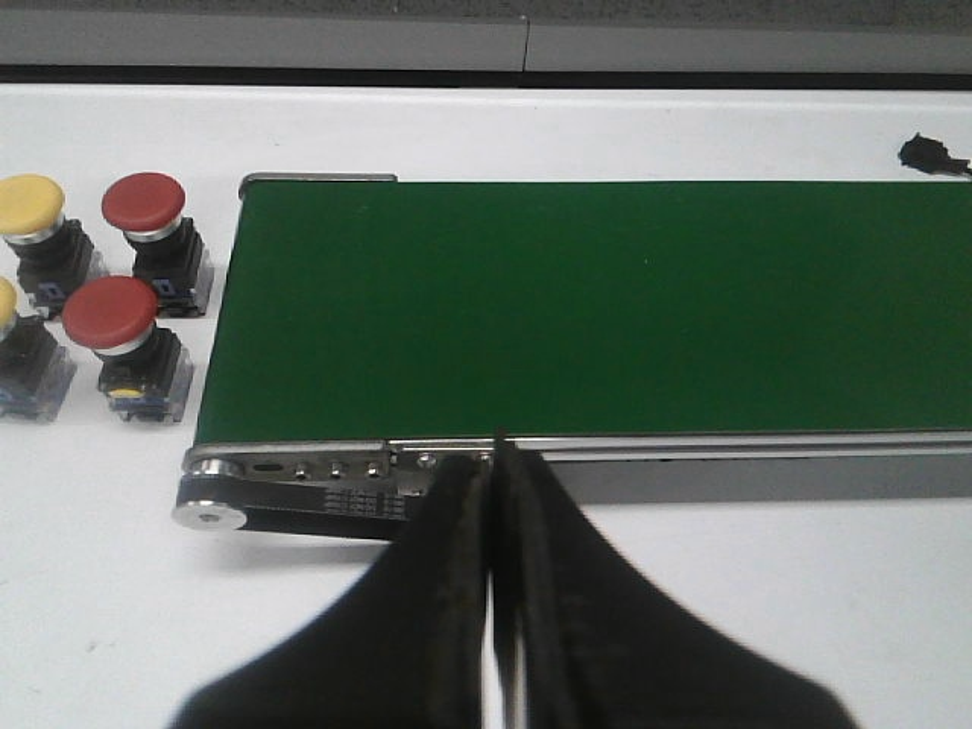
The red button seen at (143, 201) lies ahead of the gripper tips, along the gripper axis, by 27.4 centimetres.
The yellow button seen at (32, 198) lies ahead of the gripper tips, along the gripper axis, by 27.3 centimetres.
Getting the TCP in line with the yellow button seen at (32, 198) takes 21.7 centimetres left and 0.5 centimetres up.
To bring the tool in line with the red button seen at (143, 201), nudge it left.
